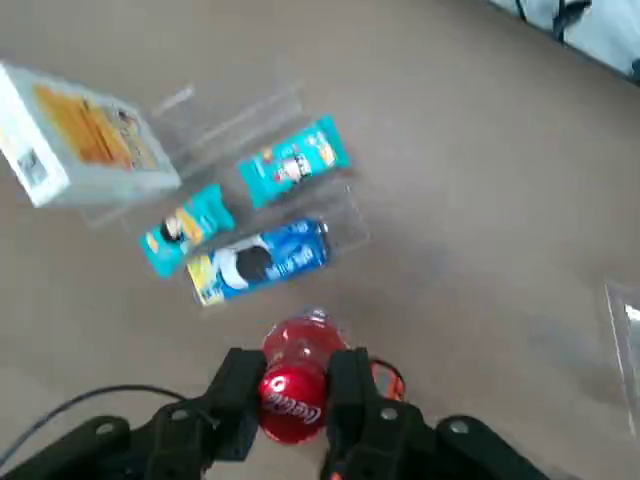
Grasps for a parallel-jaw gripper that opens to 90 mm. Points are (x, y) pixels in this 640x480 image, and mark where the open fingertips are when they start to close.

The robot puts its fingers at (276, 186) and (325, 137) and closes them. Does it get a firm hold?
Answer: No

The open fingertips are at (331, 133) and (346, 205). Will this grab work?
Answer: No

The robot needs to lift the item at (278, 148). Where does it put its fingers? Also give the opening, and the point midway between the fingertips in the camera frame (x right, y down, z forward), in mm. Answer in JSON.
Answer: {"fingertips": [[282, 137], [308, 192]], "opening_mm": 70, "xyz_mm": [-32, -93, 455]}

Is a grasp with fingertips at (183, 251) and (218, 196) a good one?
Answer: No

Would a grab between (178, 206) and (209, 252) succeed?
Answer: Yes

